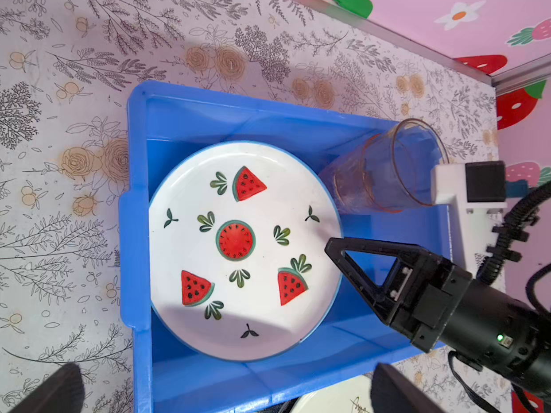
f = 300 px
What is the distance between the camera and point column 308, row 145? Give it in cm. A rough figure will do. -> About 37 cm
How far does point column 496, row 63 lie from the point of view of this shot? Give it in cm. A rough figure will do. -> About 70 cm
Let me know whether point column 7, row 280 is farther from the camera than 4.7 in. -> Yes
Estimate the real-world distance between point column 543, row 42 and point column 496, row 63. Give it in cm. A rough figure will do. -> About 7 cm
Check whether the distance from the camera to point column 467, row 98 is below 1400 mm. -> Yes
